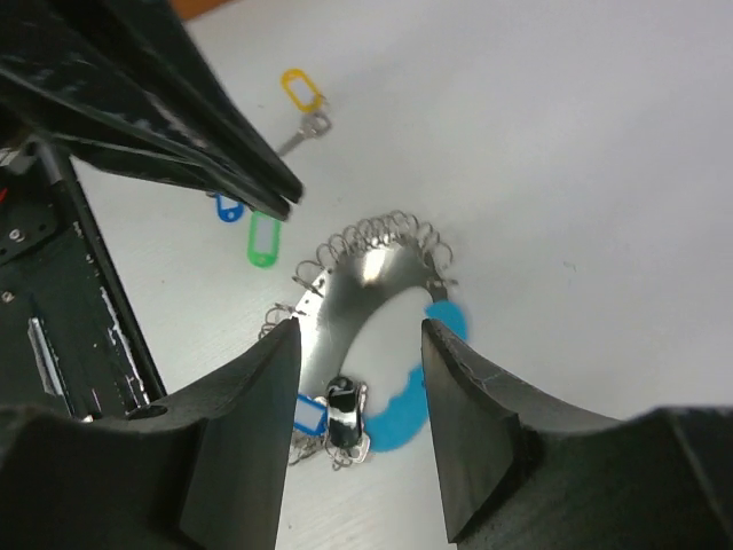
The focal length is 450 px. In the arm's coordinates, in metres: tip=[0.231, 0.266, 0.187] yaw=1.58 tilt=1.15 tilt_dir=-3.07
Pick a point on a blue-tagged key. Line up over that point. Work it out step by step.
Blue-tagged key: at (230, 211)
Going straight down, the gripper lands at: (399, 362)
Gap right in the picture: about -0.135 m
Gap up in the picture: about 0.122 m
Picture right, in the arm's axes = (cos(yaw), sin(yaw)) = (cos(1.58), sin(1.58)) = (-0.009, 1.000)
Picture up, in the arm's axes = (-sin(yaw), cos(yaw)) = (-1.000, -0.009)
Move = gap right * picture right + gap up * picture up = -0.135 * (-0.009, 1.000) + 0.122 * (-1.000, -0.009) = (-0.121, -0.136) m
Target = tip + move = (0.231, 0.266) + (-0.121, -0.136) = (0.110, 0.130) m
Length of the move = sqrt((-0.121)^2 + (-0.136)^2) = 0.182 m
Lined up before the move (within 0.02 m)? 0.182 >= 0.02, so no
